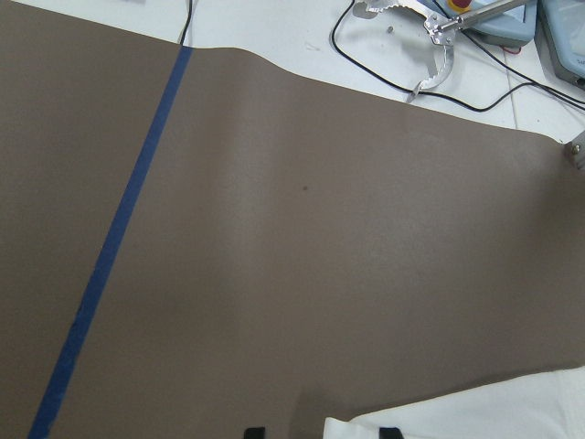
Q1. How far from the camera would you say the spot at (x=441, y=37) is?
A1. 58.6 cm

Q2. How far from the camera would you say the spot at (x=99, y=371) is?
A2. 23.9 cm

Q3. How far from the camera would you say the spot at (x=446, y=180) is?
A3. 36.0 cm

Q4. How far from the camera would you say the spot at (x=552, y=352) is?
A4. 30.4 cm

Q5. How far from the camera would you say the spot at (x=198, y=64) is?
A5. 36.3 cm

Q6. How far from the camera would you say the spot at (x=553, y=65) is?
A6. 65.8 cm

